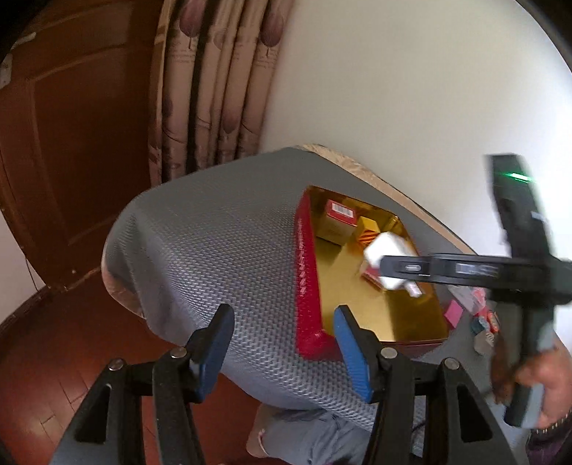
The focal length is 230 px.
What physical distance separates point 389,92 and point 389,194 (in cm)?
30.7

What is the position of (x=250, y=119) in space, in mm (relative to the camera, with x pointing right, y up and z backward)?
(-130, 417, -747)

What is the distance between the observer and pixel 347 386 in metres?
0.177

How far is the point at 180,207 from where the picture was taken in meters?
0.301

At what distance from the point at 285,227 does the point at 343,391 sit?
0.749ft

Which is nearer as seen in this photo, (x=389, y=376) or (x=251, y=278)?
(x=389, y=376)

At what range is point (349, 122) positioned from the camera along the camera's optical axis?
0.615 m

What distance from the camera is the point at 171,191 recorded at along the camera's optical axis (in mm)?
322

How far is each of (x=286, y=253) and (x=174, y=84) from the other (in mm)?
570

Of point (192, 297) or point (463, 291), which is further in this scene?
point (463, 291)

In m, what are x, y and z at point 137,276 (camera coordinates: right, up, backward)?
(-0.251, -0.070, -0.311)

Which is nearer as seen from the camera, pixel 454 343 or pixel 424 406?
pixel 424 406

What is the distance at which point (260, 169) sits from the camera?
444 mm

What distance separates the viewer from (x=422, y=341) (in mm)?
176

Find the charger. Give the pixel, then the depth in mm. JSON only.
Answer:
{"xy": [386, 248], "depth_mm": 201}

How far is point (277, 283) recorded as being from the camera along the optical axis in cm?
24.8

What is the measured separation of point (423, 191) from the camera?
561mm

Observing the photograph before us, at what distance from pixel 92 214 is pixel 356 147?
95.1 centimetres
